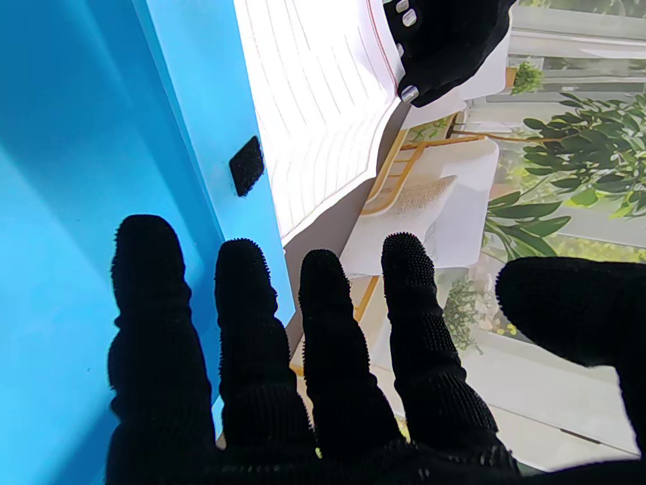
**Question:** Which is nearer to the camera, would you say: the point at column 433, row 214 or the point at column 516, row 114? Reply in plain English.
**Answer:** Out of the point at column 433, row 214 and the point at column 516, row 114, closest to the camera is the point at column 433, row 214.

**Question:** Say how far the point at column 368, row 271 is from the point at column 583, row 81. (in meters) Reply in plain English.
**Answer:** The point at column 368, row 271 and the point at column 583, row 81 are 0.710 m apart.

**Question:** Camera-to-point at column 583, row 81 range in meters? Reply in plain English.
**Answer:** The image puts the point at column 583, row 81 at a depth of 0.813 m.

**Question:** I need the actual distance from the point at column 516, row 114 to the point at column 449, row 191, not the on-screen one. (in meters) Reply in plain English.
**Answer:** The actual distance between the point at column 516, row 114 and the point at column 449, row 191 is close to 0.282 m.

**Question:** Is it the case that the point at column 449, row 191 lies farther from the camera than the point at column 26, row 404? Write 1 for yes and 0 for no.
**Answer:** 1

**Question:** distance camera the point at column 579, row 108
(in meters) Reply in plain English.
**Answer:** The distance between the lens and the point at column 579, row 108 is 0.740 m.

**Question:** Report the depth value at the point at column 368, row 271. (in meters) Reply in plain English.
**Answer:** The distance from the camera to the point at column 368, row 271 is 0.578 m.

